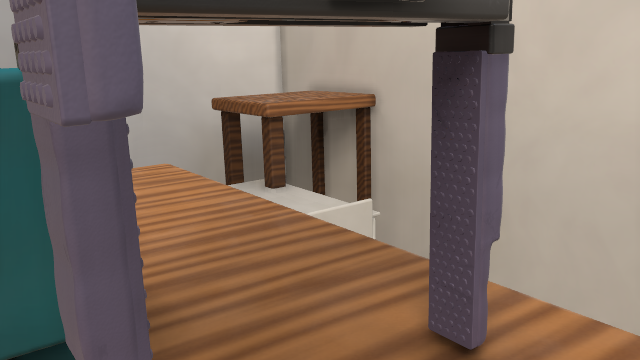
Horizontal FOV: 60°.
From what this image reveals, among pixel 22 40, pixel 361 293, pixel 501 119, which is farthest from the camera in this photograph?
pixel 361 293

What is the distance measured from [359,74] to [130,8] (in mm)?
1780

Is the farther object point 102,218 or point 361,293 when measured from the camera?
point 361,293

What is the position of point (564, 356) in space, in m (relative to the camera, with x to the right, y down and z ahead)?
(0.101, 0.073, 0.228)

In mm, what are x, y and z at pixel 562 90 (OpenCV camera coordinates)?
(553, -204, 1259)

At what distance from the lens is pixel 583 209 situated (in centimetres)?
126.3

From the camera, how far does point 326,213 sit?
124.1 centimetres

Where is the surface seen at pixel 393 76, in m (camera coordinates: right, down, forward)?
(0.225, -0.317, 1.688)

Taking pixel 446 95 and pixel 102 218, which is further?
pixel 446 95

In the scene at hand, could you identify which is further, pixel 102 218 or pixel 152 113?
pixel 152 113

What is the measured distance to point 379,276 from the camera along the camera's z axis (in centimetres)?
31.5

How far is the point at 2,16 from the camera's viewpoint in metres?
1.595

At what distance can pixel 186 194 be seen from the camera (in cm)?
51.7

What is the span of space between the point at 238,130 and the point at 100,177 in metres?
1.709

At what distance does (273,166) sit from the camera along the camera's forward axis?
1.608 metres

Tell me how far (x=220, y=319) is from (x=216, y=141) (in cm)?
183.9

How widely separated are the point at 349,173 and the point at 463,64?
173.0 centimetres

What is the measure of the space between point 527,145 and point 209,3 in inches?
52.80

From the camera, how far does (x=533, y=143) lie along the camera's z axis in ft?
4.394

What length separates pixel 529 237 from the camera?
138.9 centimetres

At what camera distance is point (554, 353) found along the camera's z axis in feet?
0.755

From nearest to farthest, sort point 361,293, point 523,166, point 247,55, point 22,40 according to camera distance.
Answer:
point 22,40
point 361,293
point 523,166
point 247,55

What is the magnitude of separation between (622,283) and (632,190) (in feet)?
0.694
